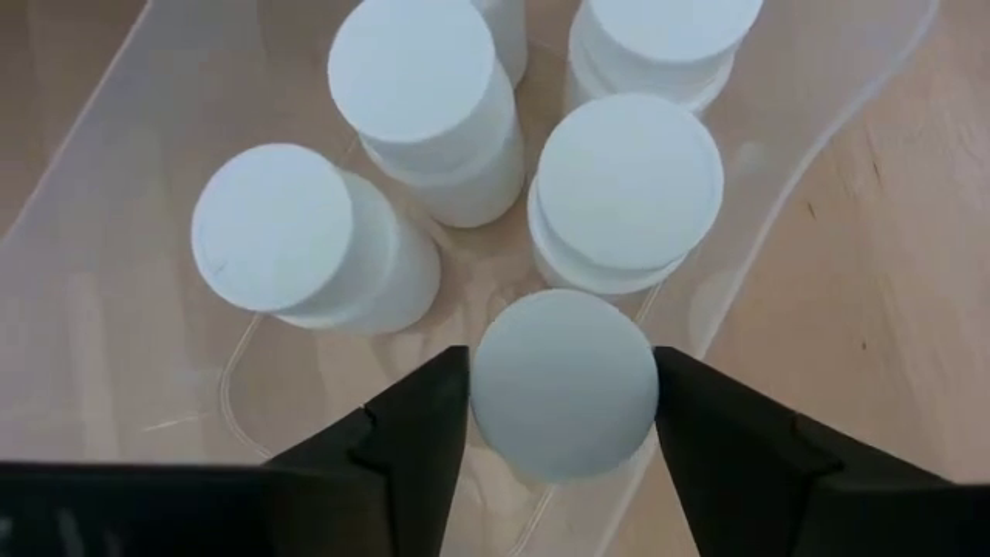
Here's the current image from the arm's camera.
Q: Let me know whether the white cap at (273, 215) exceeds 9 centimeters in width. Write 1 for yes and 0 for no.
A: 0
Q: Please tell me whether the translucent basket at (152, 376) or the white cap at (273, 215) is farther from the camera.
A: Measured from the camera, the farther of the translucent basket at (152, 376) and the white cap at (273, 215) is the translucent basket.
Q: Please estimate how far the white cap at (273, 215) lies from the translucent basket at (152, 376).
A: The segment joining the white cap at (273, 215) and the translucent basket at (152, 376) has a length of 0.116 meters.
